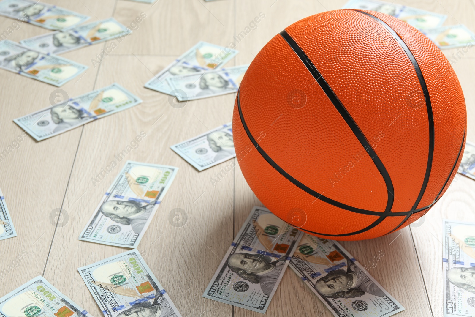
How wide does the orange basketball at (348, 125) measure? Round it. 0.21 metres
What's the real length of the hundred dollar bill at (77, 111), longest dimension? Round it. Roughly 0.16 metres at its longest.
